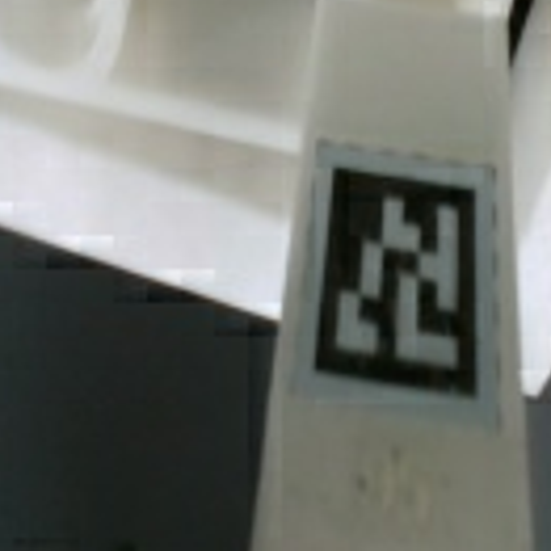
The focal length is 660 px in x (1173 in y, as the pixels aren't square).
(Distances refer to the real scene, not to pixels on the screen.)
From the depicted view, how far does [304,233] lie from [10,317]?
6.13 inches

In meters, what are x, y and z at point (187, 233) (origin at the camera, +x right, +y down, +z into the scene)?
(-0.019, -0.005, 0.151)

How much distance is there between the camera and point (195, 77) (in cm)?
14.0

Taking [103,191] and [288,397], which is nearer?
[288,397]

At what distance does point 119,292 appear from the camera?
0.686 feet

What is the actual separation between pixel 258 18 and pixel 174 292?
0.241 ft

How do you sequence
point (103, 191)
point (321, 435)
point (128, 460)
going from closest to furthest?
point (321, 435)
point (103, 191)
point (128, 460)

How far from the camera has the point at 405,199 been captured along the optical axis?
92 mm

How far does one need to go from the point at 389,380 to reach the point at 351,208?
0.017 metres

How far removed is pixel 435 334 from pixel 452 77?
0.091 feet

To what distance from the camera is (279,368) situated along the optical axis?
0.278 feet

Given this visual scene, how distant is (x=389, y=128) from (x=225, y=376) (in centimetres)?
13.4

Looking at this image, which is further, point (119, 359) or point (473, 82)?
point (119, 359)

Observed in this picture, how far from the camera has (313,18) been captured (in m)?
0.147

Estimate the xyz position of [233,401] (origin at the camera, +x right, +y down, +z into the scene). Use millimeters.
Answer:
(-14, 24, 229)

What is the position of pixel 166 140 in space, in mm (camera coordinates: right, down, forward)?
(-23, -16, 146)

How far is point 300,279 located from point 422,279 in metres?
0.016

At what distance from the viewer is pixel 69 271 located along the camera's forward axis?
207mm

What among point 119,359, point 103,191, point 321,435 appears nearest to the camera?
point 321,435

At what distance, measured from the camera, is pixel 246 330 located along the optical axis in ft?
0.689

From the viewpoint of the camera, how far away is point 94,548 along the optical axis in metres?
0.286

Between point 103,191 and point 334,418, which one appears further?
point 103,191

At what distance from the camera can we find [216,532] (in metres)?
0.270
